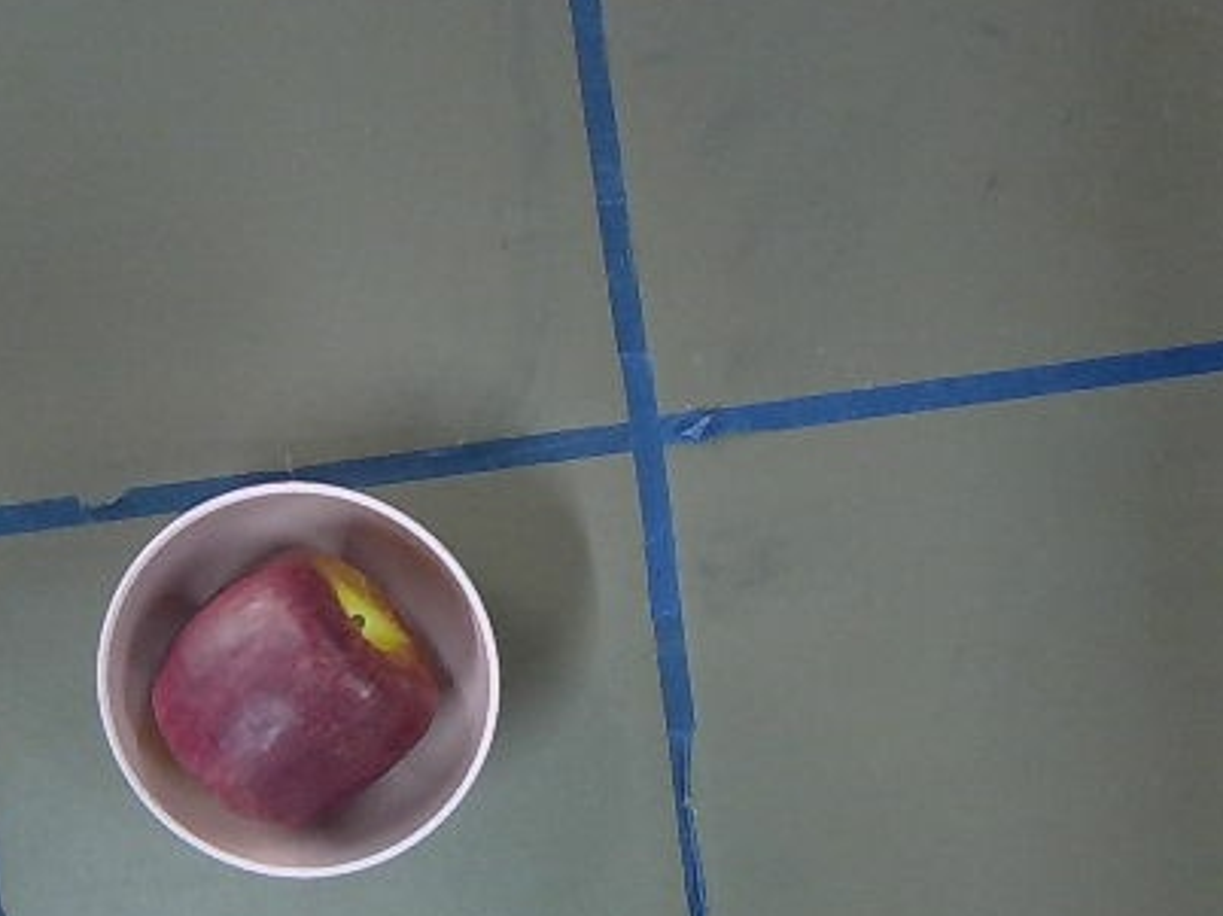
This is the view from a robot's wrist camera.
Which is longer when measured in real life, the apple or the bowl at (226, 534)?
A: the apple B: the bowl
B
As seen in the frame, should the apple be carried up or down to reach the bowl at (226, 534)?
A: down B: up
B
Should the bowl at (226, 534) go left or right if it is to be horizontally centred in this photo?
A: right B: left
A
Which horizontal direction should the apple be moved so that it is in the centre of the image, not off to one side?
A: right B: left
A
